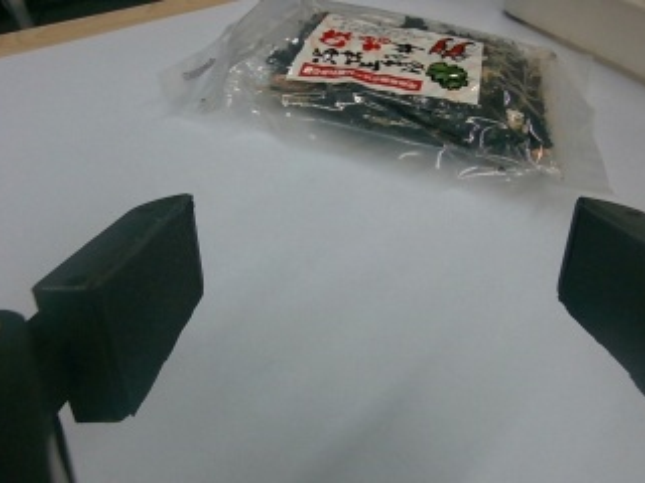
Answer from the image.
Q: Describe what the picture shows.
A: Two dark gripper fingers are open over a white surface, with a clear packet of dark contents and a printed label lying beyond them.
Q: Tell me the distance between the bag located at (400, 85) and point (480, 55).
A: About 75mm.
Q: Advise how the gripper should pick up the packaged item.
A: Grip it gently around its sides.
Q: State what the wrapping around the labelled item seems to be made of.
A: It seems to be made of thin, transparent plastic.
